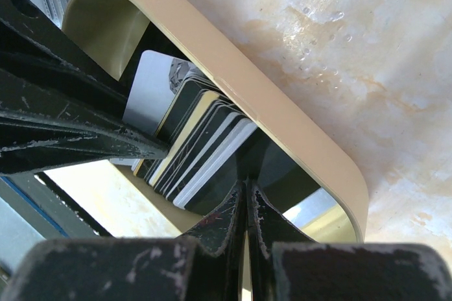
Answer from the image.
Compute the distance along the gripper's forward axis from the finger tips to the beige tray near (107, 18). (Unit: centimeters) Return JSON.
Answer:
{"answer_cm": 7.0}
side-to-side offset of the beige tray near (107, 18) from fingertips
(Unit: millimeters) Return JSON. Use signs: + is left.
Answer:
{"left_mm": 75}
